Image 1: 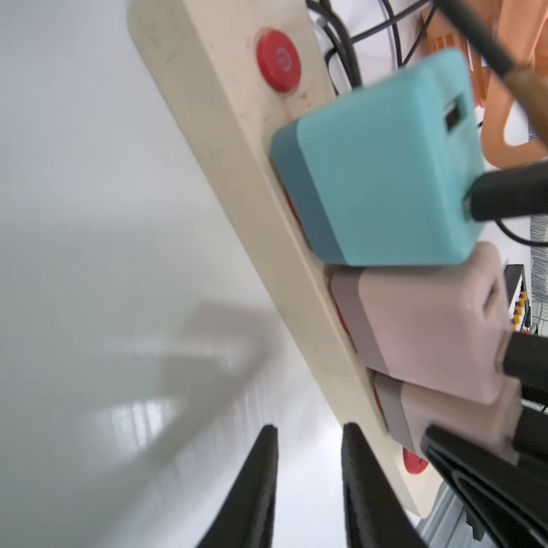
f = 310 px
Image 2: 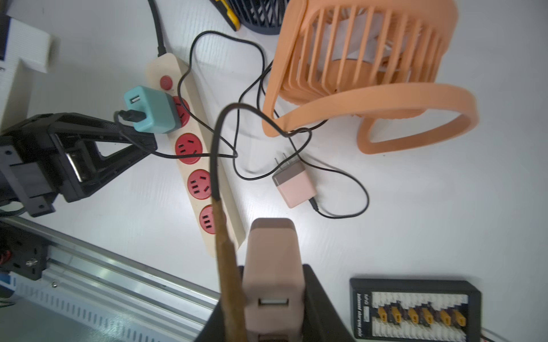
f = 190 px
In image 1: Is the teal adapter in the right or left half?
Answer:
right
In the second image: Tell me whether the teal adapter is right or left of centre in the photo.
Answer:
left
